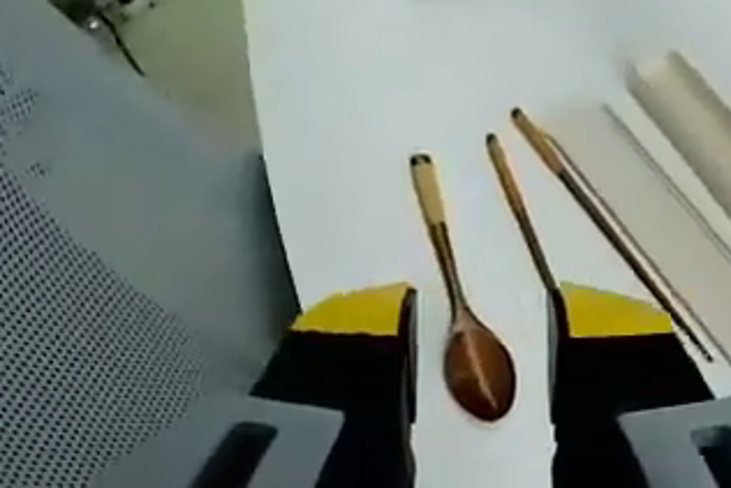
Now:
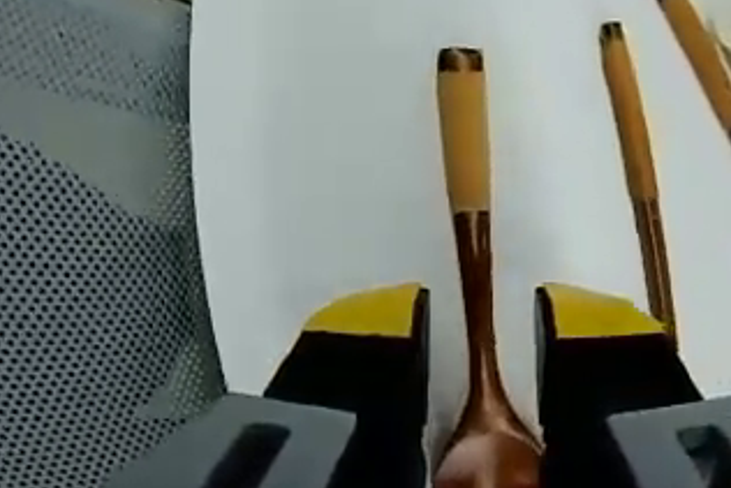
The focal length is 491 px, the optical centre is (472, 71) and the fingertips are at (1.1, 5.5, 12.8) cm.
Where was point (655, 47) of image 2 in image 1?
[513, 142]
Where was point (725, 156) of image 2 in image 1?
[560, 188]
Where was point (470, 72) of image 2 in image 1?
[426, 165]
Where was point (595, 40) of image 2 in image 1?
[483, 143]
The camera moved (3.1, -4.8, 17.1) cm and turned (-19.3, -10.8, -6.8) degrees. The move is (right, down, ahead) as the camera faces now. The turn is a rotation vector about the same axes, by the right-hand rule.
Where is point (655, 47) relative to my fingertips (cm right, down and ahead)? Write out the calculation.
Match in image 1: (513, 142)
Lens distortion: too large to triangulate
Estimated depth ≈ 16.9 cm
Right of the camera ≈ 6.6 cm
Down from the camera ≈ -0.9 cm
From the fingertips = (right, down, depth) − fingertips = (6.6, -0.9, 16.9) − (1.1, 5.5, 12.8) = (5.5, -6.4, 4.1) cm
Would the fingertips close on that exact spot? no
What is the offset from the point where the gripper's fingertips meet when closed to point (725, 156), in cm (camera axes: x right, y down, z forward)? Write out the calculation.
Match in image 1: (560, 188)
Lens distortion: significant, but it mostly cancels in the depth
Without the rotation = (560, 188) rotated by (19.3, 10.8, 6.8) degrees = (652, 37)
Disparity in y = 37 − 156 = -119 px
Pixels from centre = 37 − 71 = -34 px
Depth = (focal length × move down − pixels from centre × move ahead) / disparity = (491 × (-4.8) − (-34) × 17.1) / (-119) = (-2356.8 − (-581.4)) / (-119) = -1775.4 / (-119) = 14.9 cm
Right of the camera ≈ 8.5 cm
Down from the camera ≈ 2.9 cm
From the fingertips = (right, down, depth) − fingertips = (8.5, 2.9, 14.9) − (1.1, 5.5, 12.8) = (7.4, -2.6, 2.1) cm
Would the fingertips close on that exact spot? no
